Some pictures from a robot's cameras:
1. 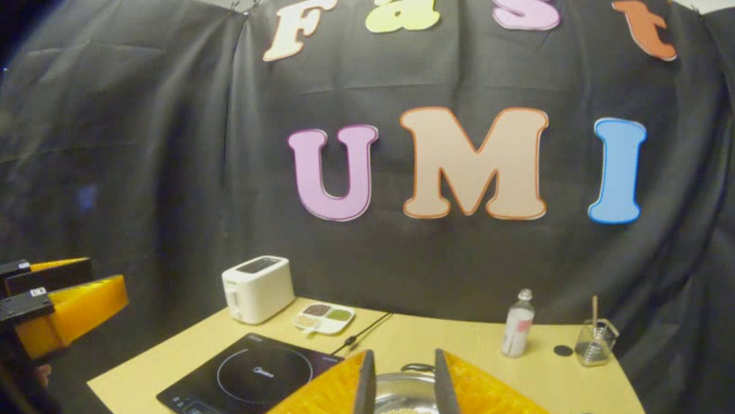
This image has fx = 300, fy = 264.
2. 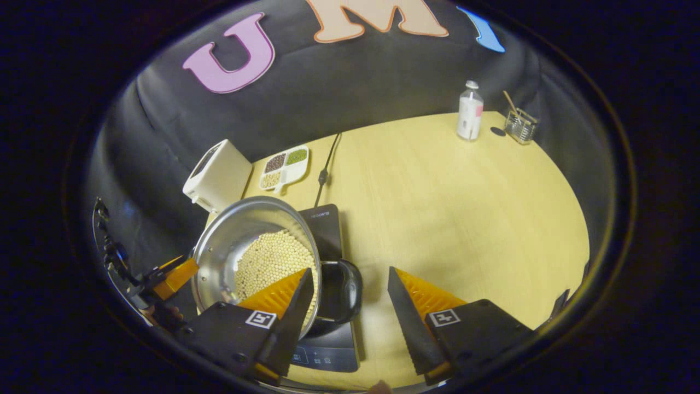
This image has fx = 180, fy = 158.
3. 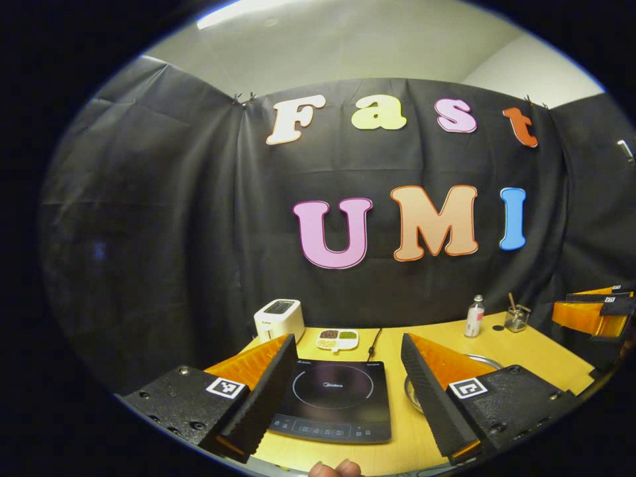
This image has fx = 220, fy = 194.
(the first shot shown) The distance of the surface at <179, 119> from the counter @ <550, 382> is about 1.391 m.
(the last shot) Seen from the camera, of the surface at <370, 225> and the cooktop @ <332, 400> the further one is the surface at <370, 225>.
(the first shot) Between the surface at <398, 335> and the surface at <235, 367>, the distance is 0.432 m.
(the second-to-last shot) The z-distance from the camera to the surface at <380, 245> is 0.290 m.
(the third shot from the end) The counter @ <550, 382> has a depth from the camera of 0.432 m.
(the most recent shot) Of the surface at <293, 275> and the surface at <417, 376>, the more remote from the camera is the surface at <293, 275>.
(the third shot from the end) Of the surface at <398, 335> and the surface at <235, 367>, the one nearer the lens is the surface at <235, 367>.
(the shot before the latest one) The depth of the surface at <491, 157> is 0.325 m.
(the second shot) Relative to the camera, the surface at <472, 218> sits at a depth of 0.266 m.
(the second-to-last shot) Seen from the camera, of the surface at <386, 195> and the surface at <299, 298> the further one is the surface at <386, 195>.
